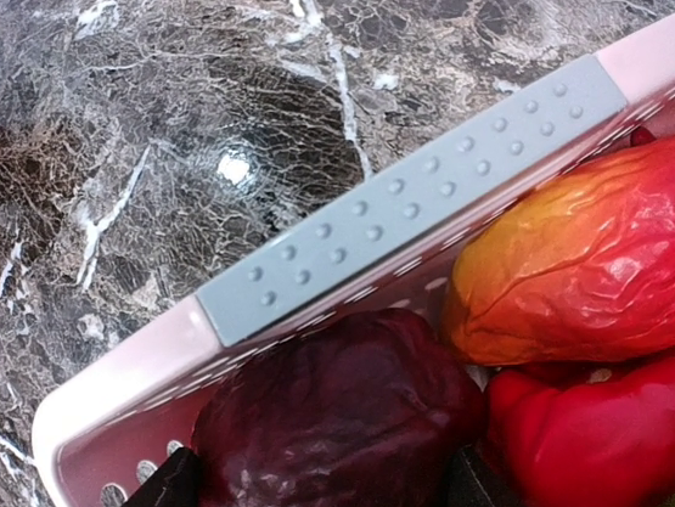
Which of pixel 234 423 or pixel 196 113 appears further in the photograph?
pixel 196 113

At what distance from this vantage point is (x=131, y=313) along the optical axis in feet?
0.520

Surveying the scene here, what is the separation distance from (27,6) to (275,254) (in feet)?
0.880

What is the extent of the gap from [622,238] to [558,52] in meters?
0.096

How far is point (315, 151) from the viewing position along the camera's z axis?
0.148 meters

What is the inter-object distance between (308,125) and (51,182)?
130 mm

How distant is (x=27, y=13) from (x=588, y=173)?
0.298 m

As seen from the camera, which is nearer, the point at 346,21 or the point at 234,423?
the point at 234,423

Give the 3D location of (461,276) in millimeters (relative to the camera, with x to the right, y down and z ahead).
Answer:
(31, 6, 101)

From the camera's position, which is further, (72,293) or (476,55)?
(72,293)

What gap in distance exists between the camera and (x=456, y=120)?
140mm

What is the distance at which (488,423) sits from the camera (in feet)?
0.306

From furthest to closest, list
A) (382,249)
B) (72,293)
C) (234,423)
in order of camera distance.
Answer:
1. (72,293)
2. (234,423)
3. (382,249)

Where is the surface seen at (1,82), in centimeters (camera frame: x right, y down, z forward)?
(-20.1, -10.5, 17.9)

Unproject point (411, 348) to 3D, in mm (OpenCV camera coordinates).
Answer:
(17, 21, 90)

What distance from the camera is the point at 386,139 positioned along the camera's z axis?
0.144m

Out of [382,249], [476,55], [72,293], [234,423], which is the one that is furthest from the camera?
[72,293]

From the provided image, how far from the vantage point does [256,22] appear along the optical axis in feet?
0.502

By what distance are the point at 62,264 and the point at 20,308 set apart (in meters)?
0.042

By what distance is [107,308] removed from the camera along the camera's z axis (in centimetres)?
16.1

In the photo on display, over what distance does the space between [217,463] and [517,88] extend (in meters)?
0.152

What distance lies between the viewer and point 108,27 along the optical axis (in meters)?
0.166

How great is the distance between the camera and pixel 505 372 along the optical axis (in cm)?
10.4
